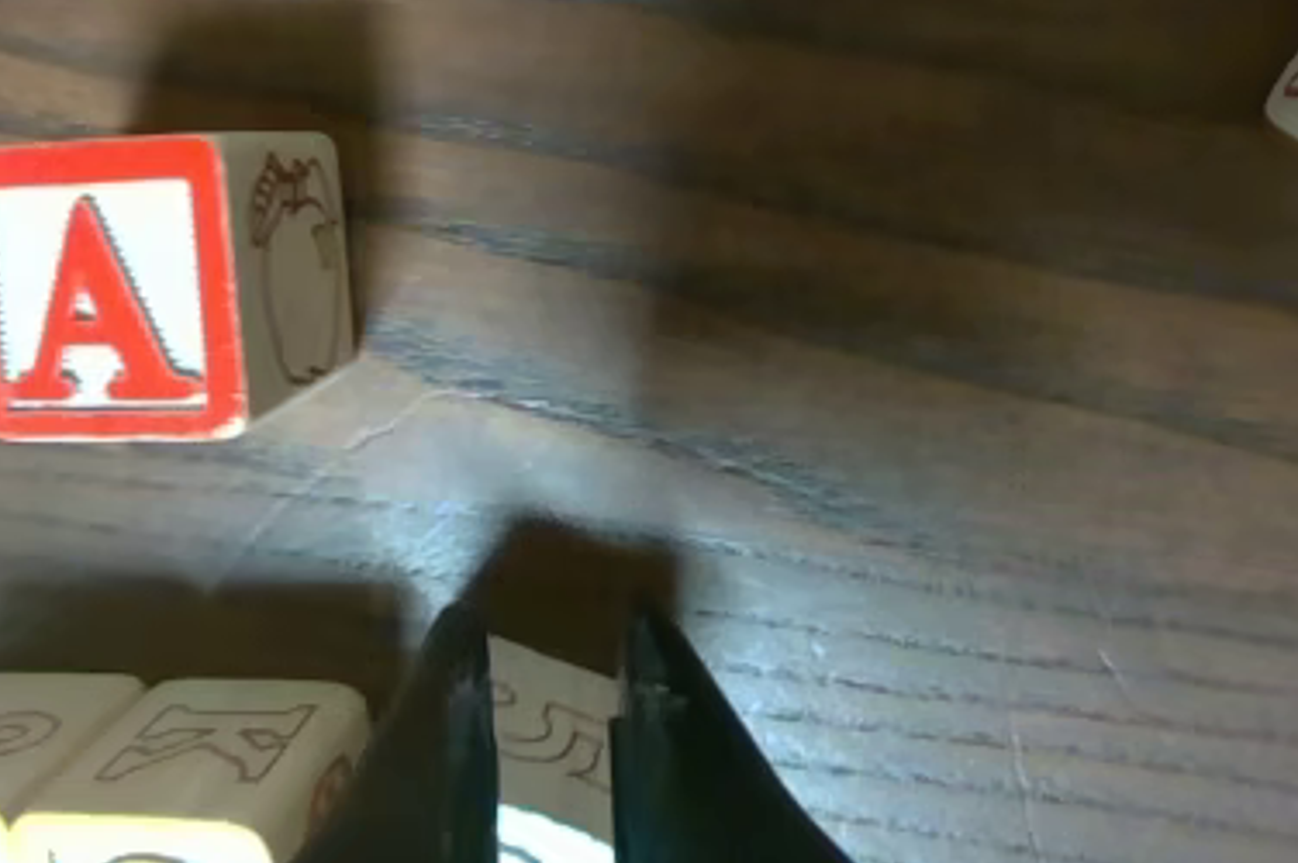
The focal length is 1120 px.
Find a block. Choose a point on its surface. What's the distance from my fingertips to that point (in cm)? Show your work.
Where the fingertips would meet: pixel (518, 699), depth: about 9.5 cm
Block: pixel (153, 246), depth: about 10.6 cm
Ahead = object depth - fingertip depth = 10.6 - 9.5 = 1.1 cm
Right of the fingertips: about -3.5 cm
Down from the fingertips: about -3.9 cm
Distance = sqrt(ahead^2 + right^2 + down^2) = sqrt(1.1^2 + (-3.5)^2 + (-3.9)^2) = 5.4 cm
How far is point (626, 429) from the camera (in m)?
0.130
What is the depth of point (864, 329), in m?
0.123
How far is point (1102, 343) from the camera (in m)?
0.118
